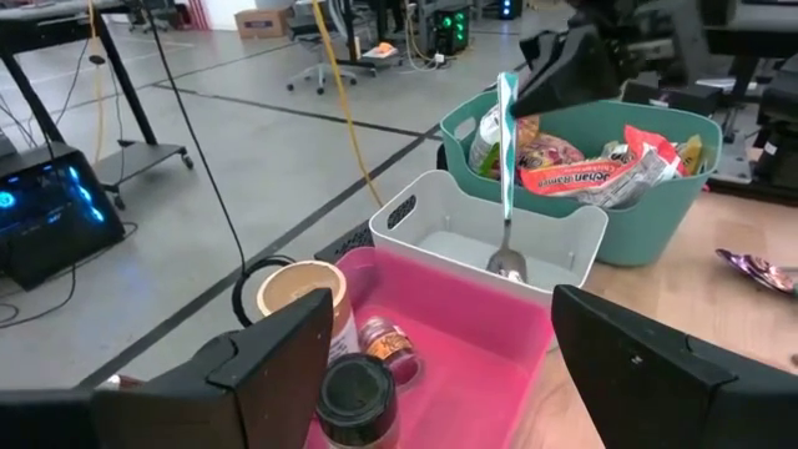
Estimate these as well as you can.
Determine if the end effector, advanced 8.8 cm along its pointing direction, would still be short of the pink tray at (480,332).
yes
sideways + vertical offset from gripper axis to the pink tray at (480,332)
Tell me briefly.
Go 2.2 in right and 5.7 in down.
